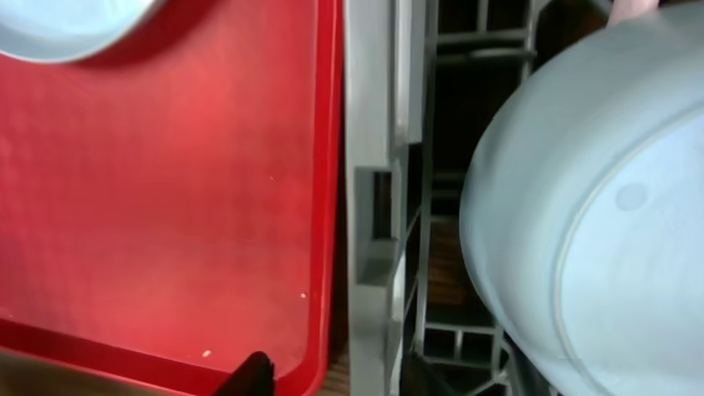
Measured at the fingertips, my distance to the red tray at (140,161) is 18 cm.
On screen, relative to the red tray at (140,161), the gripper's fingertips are lower.
